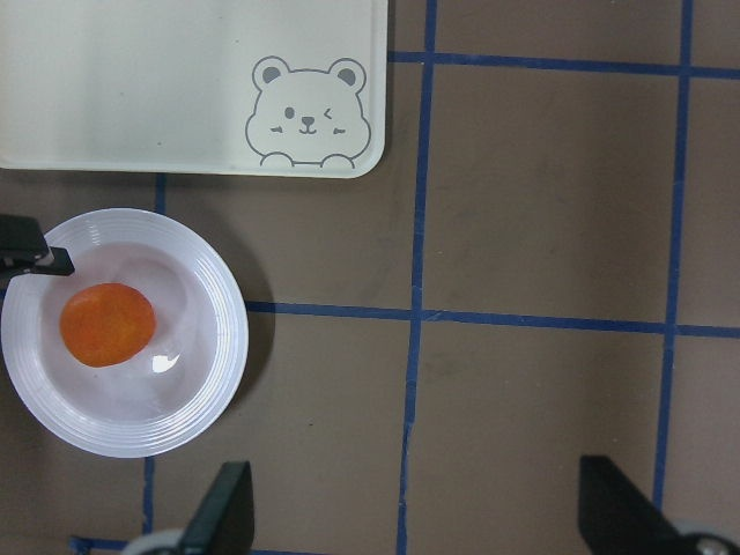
- sideways offset of the round plate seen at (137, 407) from fingertips (cm; positive means right): -23
- sideways offset of the orange from fingertips (cm; positive means right): -23
- fingertip approach distance the round plate (cm): 33
- fingers to the orange forward along the tool axis (cm): 28
